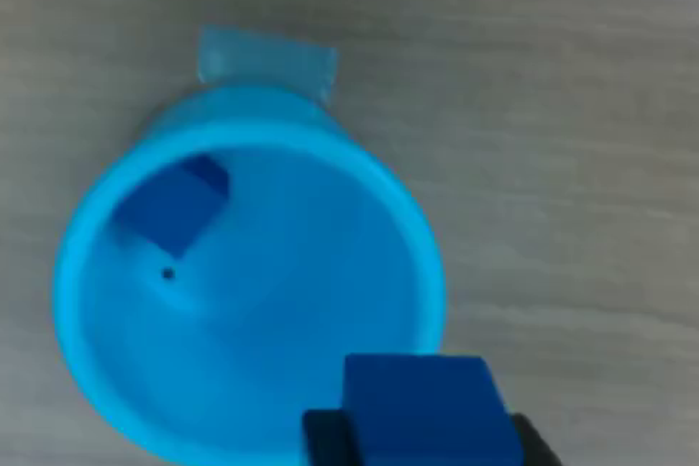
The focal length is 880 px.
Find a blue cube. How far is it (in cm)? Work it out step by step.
Pixel: (437, 443)
Edge pixels: (354, 431), (514, 431)
Size in pixels = 514 - 354 = 160 px
Actual size ~ 2.5 cm
Distance = focal length * actual size / size in pixels = 880 * 2.5 / 160 = 13.8 cm
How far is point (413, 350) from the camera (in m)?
0.229
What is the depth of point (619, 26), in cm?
27.8
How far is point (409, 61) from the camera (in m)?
0.280
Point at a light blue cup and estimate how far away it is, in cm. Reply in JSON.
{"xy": [204, 364], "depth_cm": 27.5}
